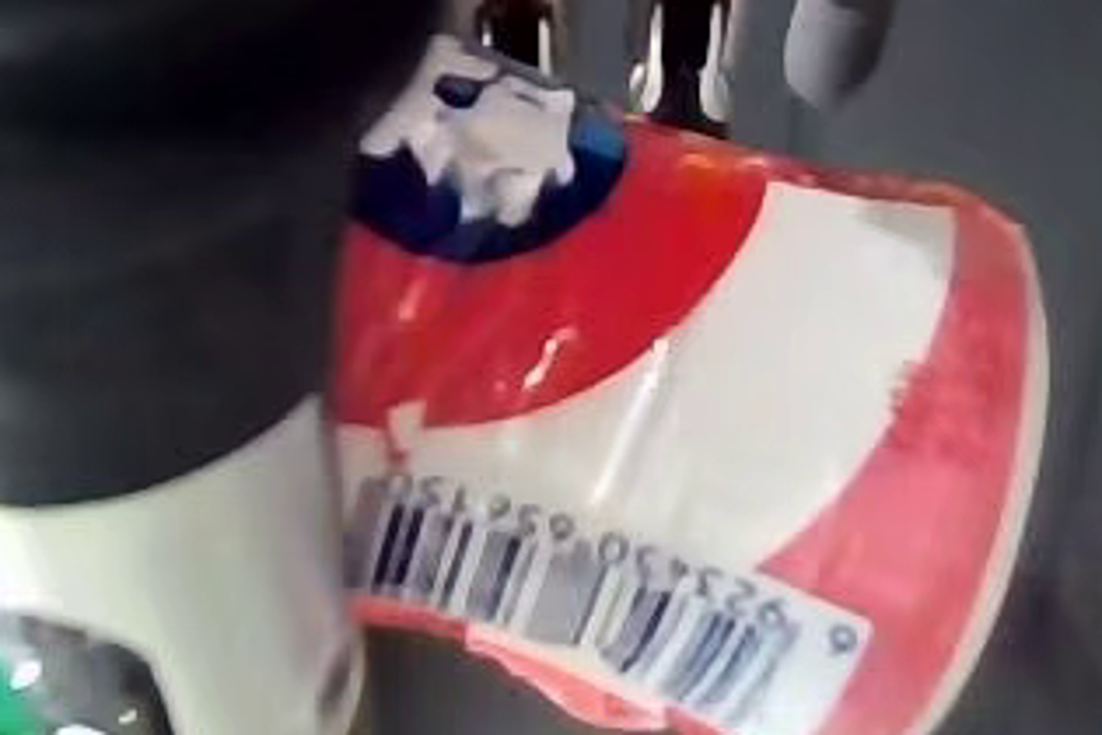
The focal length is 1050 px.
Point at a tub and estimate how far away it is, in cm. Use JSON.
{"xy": [715, 442], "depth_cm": 8.9}
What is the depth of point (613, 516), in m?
0.089
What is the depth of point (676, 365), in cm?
9.1
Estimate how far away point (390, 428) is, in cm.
9.2
